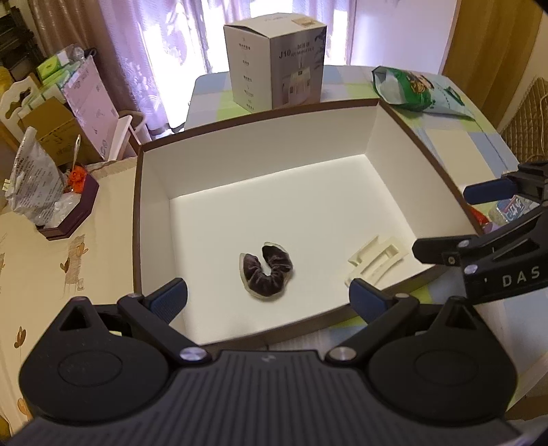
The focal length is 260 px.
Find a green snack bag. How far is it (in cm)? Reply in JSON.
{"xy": [413, 92], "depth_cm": 43.4}
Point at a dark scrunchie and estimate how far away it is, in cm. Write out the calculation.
Location: (261, 284)
Endpoints: (246, 281), (290, 260)
Span in pixels = √((290 - 246)² + (281 - 260)²) = 49 px
Actual span ≈ 5.5 cm
Distance from the camera = focal length × actual span / span in pixels = 260 × 5.5 / 49 = 29.2 cm
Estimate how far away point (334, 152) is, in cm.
39.2
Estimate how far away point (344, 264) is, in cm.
31.3
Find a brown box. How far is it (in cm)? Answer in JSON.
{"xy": [58, 127], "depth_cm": 67.1}
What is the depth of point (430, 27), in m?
0.553
